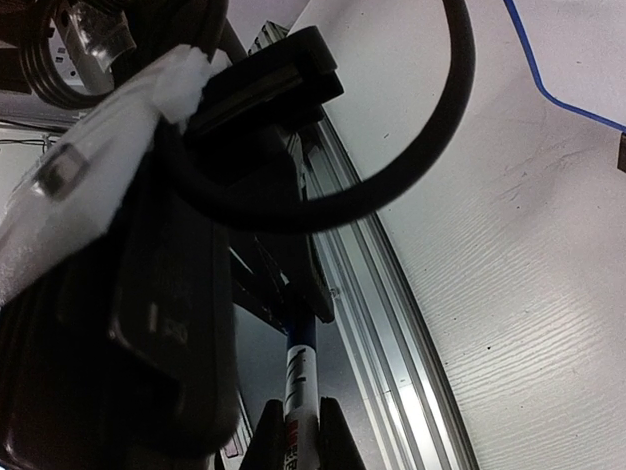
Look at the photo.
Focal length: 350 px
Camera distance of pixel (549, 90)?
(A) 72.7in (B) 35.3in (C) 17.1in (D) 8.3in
D
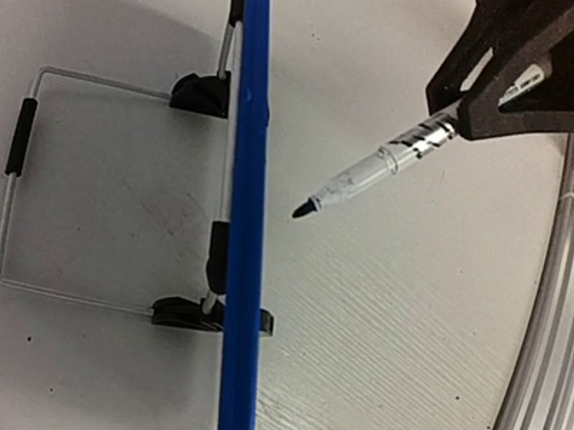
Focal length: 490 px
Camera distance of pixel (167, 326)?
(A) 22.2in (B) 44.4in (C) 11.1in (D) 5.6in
C
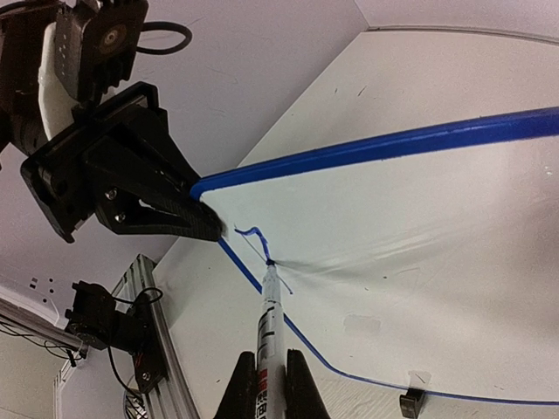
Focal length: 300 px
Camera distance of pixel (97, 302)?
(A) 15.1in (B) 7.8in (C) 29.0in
A
